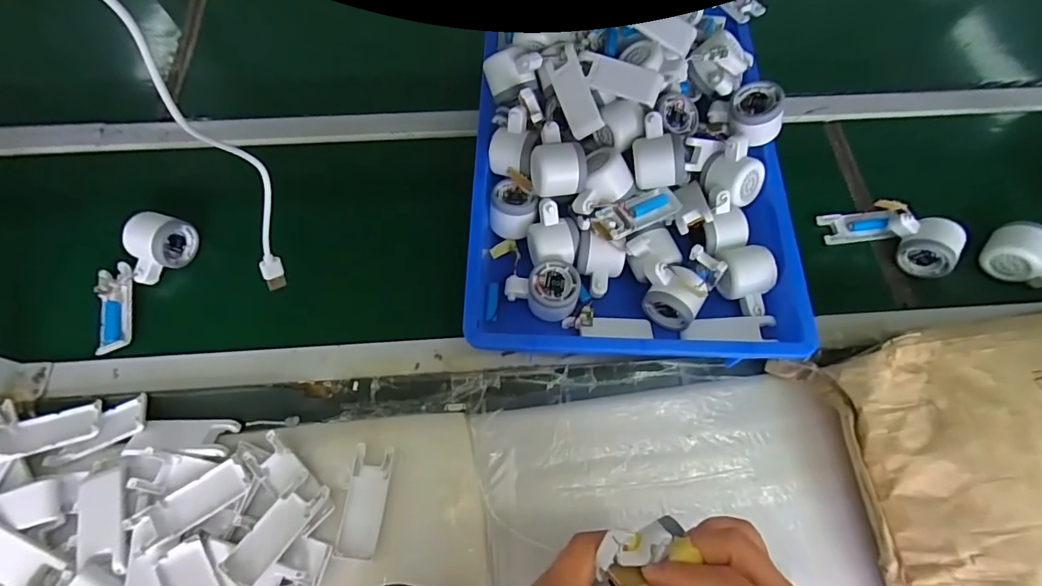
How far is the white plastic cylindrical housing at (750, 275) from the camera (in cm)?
56.0
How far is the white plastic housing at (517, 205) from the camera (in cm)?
60.2
